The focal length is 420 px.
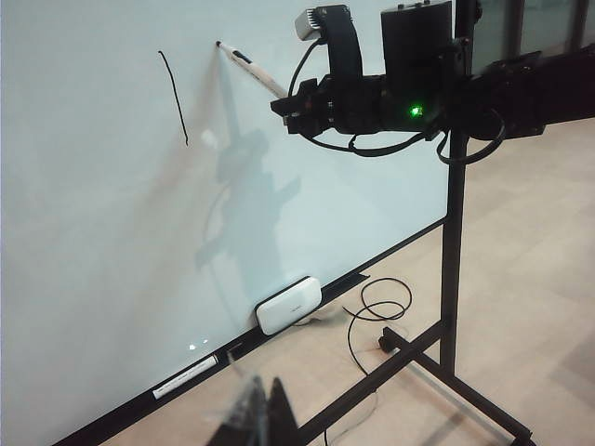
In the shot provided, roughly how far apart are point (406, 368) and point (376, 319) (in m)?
0.256

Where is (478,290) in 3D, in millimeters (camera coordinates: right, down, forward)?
(705, 271, 1730)

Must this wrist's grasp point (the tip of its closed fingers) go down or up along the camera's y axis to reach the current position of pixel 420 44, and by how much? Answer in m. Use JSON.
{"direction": "up", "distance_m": 0.193}

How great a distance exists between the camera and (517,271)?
5.863ft

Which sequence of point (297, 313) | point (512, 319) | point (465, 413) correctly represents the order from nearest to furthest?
point (297, 313) < point (465, 413) < point (512, 319)

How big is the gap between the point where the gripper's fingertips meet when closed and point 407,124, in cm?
35.4

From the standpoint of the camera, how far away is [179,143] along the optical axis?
1.843 ft

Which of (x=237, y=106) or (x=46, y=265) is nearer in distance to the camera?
(x=46, y=265)

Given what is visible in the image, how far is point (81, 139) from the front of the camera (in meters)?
0.493

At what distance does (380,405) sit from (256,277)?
2.837 feet

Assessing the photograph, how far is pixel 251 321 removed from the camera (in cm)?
74.8

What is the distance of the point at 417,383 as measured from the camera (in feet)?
4.595

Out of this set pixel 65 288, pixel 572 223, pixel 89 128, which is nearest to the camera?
pixel 89 128

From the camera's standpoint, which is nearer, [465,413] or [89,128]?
[89,128]

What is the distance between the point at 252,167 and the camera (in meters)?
0.638

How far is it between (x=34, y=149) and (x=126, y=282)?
0.209m

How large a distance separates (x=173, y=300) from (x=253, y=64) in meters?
0.361

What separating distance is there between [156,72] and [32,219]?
0.745 feet

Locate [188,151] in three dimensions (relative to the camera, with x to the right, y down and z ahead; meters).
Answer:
(-0.159, -0.098, 0.573)

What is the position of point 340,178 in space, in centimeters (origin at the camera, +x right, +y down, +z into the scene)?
(6.3, -8.1, 75.3)

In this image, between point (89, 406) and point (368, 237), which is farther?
point (368, 237)

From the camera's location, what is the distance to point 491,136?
1.201 feet

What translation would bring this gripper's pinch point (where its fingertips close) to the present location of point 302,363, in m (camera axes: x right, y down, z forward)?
(-0.002, 0.473, 1.450)

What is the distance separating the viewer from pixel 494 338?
150.7cm

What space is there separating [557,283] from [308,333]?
1.012m

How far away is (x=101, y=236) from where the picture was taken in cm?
54.6

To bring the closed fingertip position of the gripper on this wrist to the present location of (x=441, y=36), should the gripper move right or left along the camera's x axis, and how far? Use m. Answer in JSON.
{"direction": "right", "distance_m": 0.126}
